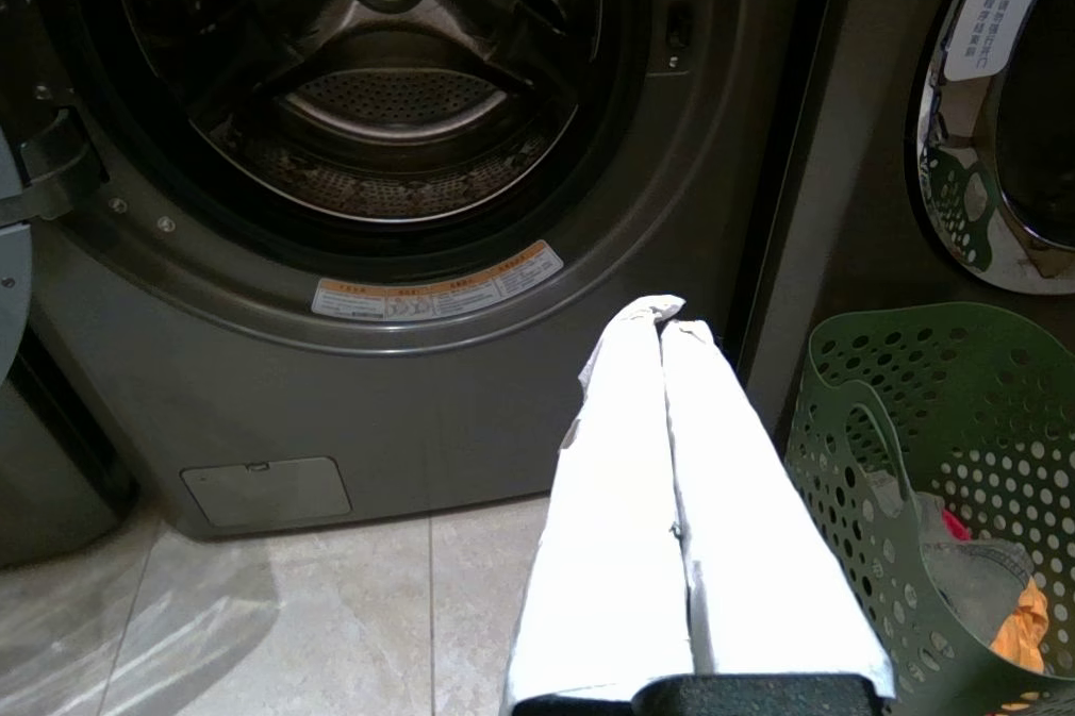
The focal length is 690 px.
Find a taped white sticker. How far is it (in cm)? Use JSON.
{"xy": [345, 299], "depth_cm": 65.5}
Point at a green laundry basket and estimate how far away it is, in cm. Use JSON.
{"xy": [946, 397], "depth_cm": 80.6}
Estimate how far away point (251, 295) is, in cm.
62.6
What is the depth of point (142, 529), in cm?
84.5
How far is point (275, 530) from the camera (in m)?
0.825
